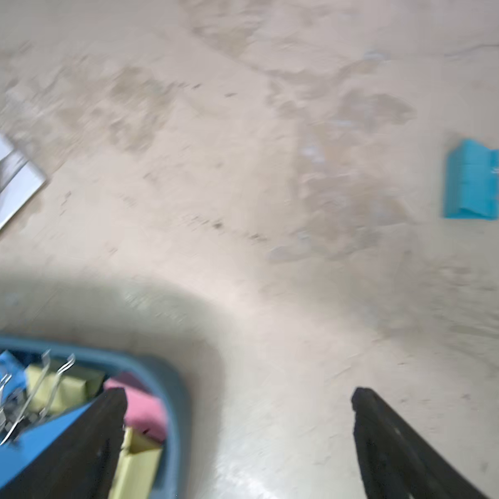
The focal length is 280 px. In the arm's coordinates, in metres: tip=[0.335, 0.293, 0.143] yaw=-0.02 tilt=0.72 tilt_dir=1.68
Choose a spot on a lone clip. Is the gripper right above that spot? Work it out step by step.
Lone clip: pixel (474, 184)
Going straight down, the gripper lands at: (259, 359)
Error right in the picture: about 0.158 m
Error up in the picture: about 0.118 m
Picture right, in the arm's axes = (cos(yaw), sin(yaw)) = (cos(-0.02), sin(-0.02)) = (1.000, -0.020)
Picture up, in the arm's axes = (-sin(yaw), cos(yaw)) = (0.020, 1.000)
Move = error right * picture right + error up * picture up = 0.158 * (1.000, -0.020) + 0.118 * (0.020, 1.000) = (0.160, 0.115) m
Target = tip + move = (0.335, 0.293) + (0.160, 0.115) = (0.495, 0.408) m
Length of the move = sqrt(0.160^2 + 0.115^2) = 0.197 m
Lined up (within 0.02 m)? 0.197 >= 0.02, so no
